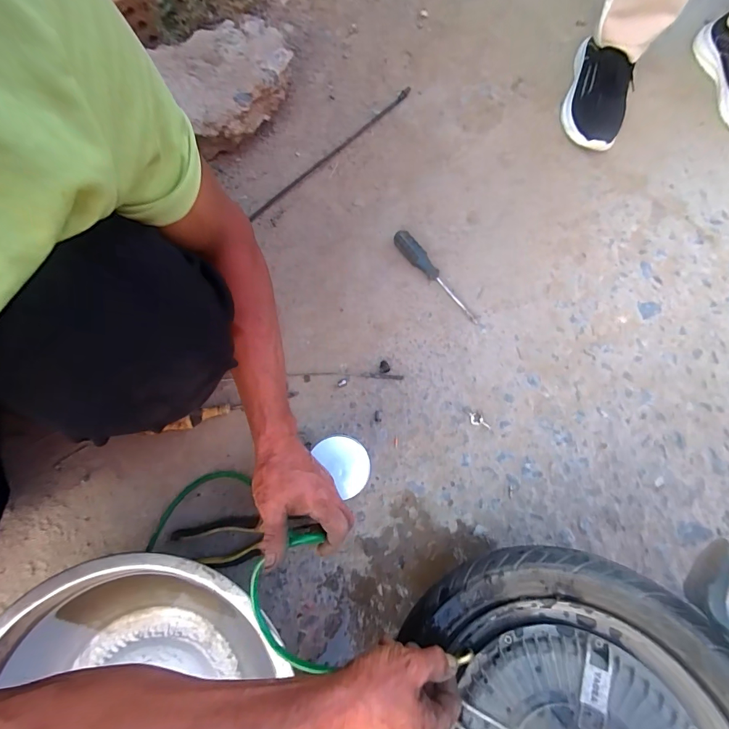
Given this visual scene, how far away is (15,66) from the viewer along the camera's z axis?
0.154 meters

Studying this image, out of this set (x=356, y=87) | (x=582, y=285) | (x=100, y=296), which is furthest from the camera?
(x=356, y=87)

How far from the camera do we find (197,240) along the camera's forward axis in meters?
0.324

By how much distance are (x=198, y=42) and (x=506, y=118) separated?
0.534m

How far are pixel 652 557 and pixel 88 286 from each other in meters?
0.710

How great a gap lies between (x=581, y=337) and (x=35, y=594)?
0.784 m

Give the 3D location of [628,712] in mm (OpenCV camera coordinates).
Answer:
(222, 293, 329)

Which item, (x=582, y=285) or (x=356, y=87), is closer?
(x=582, y=285)

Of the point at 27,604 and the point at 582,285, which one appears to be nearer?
the point at 27,604

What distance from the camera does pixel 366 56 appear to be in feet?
2.398

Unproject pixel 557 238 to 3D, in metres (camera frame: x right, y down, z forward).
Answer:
(0.329, -0.214, 0.664)

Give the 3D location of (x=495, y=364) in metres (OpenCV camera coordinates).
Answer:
(0.202, 0.000, 0.600)

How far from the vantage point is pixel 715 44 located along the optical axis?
728mm

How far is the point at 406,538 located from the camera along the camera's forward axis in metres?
0.538

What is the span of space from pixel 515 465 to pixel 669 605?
23.1 cm

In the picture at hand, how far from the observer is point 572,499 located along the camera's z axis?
55.2 centimetres

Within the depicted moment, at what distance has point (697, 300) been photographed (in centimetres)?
63.1

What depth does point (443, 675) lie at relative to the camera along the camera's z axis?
34.0 cm

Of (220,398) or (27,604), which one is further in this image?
(220,398)

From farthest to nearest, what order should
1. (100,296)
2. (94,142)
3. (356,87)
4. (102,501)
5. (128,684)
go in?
(356,87) → (102,501) → (128,684) → (100,296) → (94,142)

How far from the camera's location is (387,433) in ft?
1.878

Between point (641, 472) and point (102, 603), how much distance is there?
74.4 cm

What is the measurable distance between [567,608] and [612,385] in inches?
13.73
